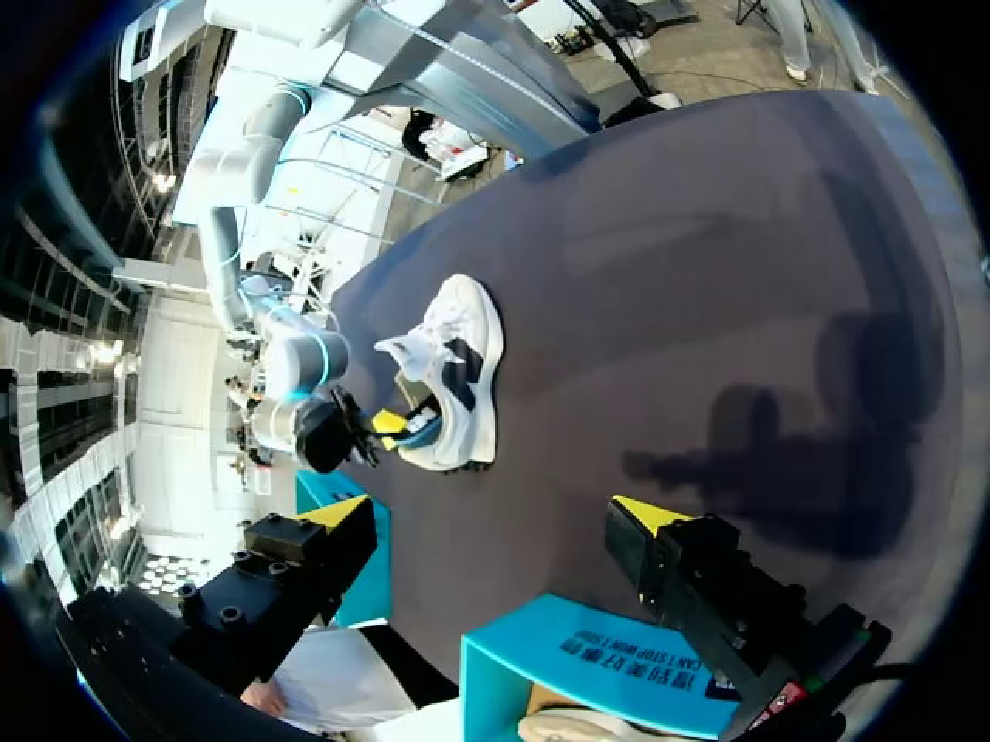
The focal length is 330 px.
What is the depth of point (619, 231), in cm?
34.5
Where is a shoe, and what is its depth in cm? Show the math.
Pixel: (452, 351)
Endpoints: (430, 304), (467, 462)
Apparent size = √((467 - 430)² + (462 - 304)²) = 162 px
True size ≈ 22.4 cm
Distance = focal length × true size / apparent size = 330 × 22.4 / 162 = 45.6 cm
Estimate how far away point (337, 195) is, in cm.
328.6
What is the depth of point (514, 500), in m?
0.411
